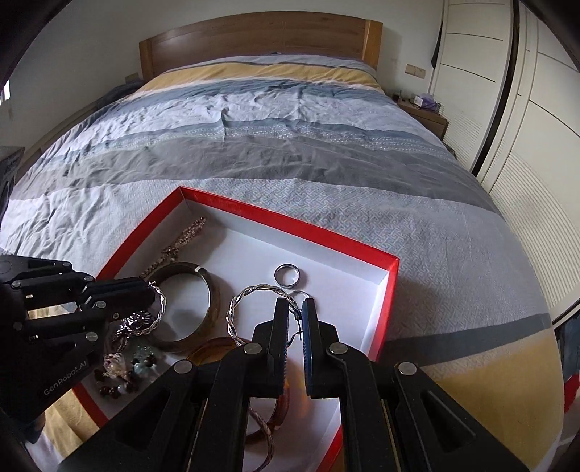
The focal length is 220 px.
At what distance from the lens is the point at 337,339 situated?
8.8 cm

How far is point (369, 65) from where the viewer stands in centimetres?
111.4

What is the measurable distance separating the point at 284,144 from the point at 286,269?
0.768ft

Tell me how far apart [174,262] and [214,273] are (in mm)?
41

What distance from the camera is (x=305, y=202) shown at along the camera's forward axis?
0.758 ft

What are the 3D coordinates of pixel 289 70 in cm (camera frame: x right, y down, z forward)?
(-2.9, -95.6, 93.1)

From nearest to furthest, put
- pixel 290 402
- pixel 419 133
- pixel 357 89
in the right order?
pixel 290 402 < pixel 419 133 < pixel 357 89

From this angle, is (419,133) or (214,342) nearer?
(214,342)

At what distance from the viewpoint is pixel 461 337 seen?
13.8 centimetres

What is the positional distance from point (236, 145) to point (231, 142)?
0.020m

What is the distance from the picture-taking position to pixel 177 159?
302 mm

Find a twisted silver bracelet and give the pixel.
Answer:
[153,319]

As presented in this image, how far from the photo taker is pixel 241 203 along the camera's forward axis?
0.177m

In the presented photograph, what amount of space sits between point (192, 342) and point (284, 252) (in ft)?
0.342

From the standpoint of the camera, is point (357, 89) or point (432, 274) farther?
point (357, 89)

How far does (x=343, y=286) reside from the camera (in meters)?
0.172

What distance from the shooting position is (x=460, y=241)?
20.8cm

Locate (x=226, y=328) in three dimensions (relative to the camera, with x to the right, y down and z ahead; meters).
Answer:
(-0.050, 0.059, 0.150)
